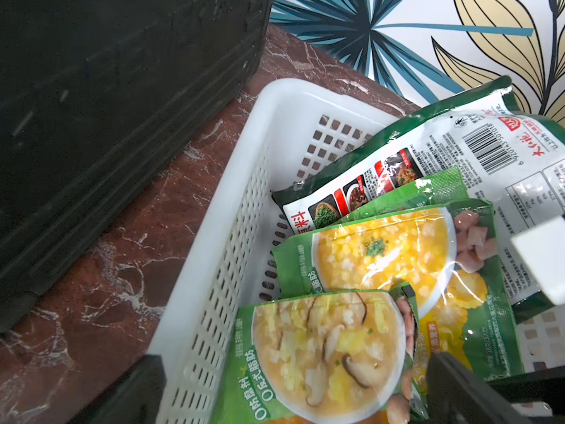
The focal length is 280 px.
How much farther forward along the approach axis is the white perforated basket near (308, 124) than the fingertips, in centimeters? 17.8
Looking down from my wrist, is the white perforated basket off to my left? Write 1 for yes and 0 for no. 0
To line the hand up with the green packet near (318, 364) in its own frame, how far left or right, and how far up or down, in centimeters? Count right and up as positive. 1.5, -7.4
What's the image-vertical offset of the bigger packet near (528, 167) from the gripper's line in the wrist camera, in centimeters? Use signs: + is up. 2.6
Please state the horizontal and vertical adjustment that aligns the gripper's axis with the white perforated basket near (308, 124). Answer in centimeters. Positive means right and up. 1.1, 4.0
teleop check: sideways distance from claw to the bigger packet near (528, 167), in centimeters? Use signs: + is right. 15.7
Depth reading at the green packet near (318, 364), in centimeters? 17.5
